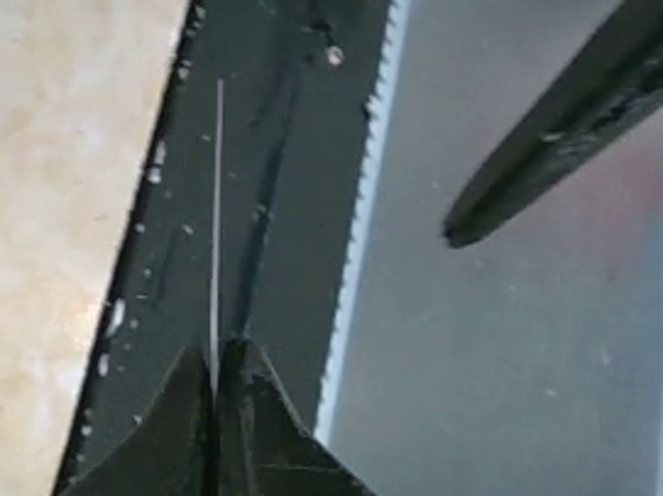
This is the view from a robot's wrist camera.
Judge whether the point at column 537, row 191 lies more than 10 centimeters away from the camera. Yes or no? yes
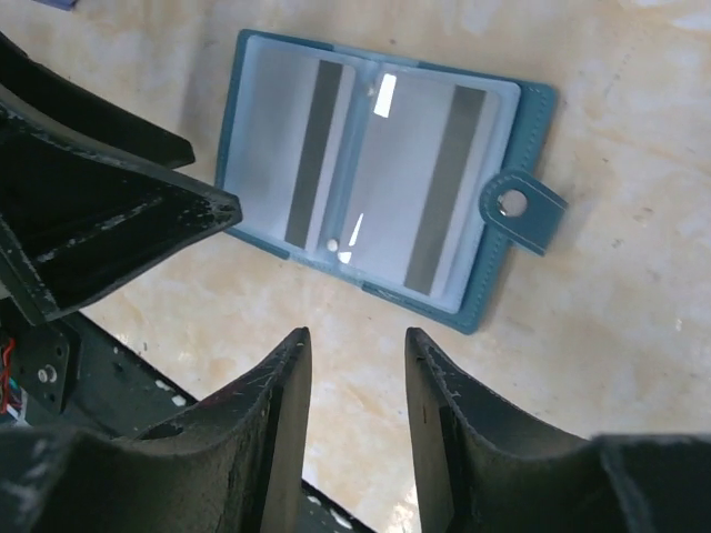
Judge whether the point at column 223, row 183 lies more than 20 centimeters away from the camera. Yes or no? yes
